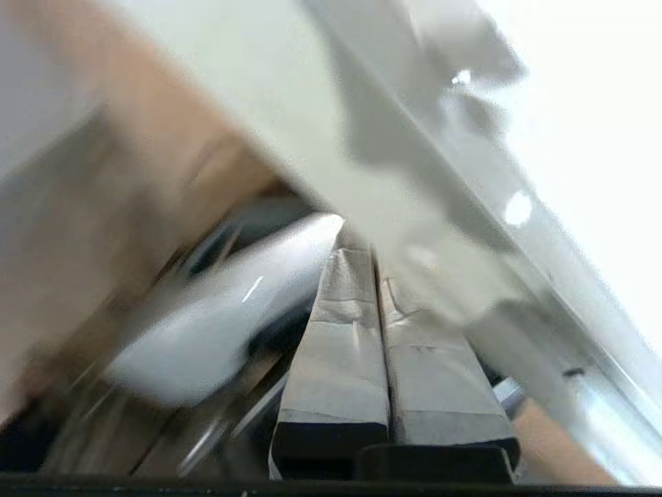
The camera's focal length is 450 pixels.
**Question:** From this vantage point, how far off is pixel (267, 379) (centimeters)?
**Answer:** 77.0 centimeters.

**Question:** Estimate the true distance between pixel (266, 364) and pixel (114, 24). I need it in centimeters.
**Answer:** 57.2 centimeters.

**Question:** Guess how far pixel (266, 364) is from the lens. I need it in centimeters.
**Answer:** 74.5 centimeters.

**Question:** which is nearer, pixel (303, 210) or pixel (265, 190)
**Answer:** Pixel (303, 210).

**Question:** What is the distance between the camera and pixel (254, 422) (centimeters)?
**Answer:** 76.0 centimeters.

**Question:** Is pixel (114, 24) less than 100 centimeters out from the lens?
**Answer:** Yes.

